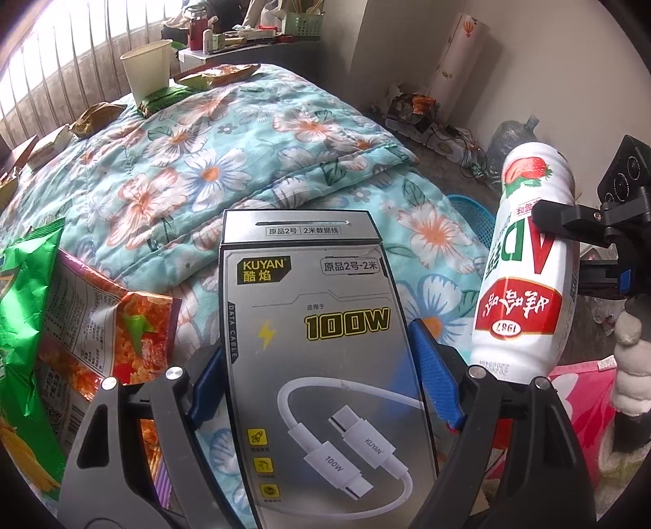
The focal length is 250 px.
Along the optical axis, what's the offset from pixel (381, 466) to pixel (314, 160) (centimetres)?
around 11.4 centimetres
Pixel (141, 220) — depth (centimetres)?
around 13.9 centimetres
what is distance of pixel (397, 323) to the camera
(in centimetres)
around 10.7 centimetres
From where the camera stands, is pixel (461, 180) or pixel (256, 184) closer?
pixel (256, 184)
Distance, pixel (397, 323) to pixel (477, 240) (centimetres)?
around 14.0 centimetres
